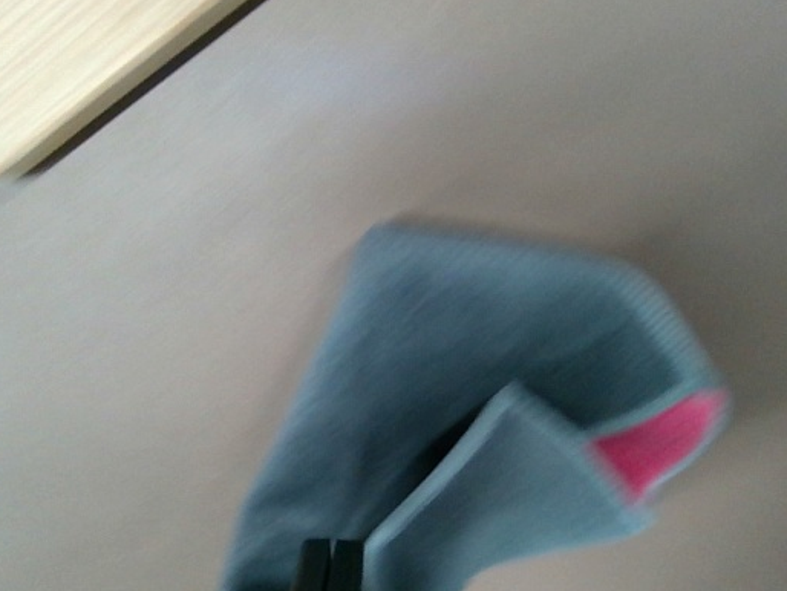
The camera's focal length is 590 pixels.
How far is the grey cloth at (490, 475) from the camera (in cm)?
20.1
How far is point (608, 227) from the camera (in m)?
0.196
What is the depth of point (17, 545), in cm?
24.4
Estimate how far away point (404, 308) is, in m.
0.197
